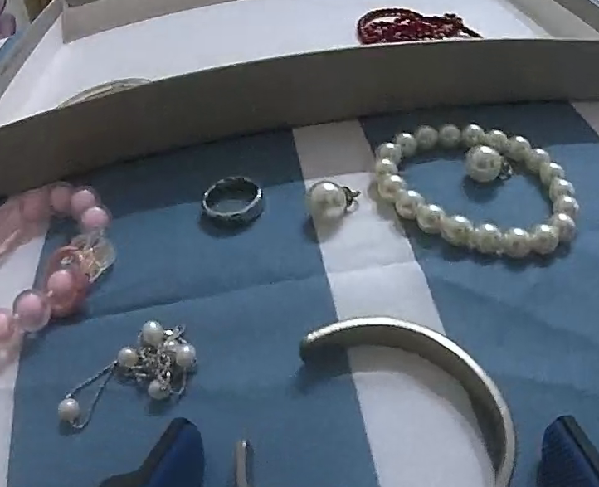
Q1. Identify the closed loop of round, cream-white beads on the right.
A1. It is a pearl bead bracelet.

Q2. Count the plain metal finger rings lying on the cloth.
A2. One ring

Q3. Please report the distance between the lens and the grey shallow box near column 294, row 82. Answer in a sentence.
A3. The depth of the grey shallow box near column 294, row 82 is 19 centimeters.

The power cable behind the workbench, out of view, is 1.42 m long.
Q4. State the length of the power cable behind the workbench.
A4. 1.42 m

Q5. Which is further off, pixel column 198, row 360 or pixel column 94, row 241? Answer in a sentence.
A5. Given pixel column 198, row 360 and pixel column 94, row 241, the farther one from the lens is pixel column 94, row 241.

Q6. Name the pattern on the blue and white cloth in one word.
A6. Striped

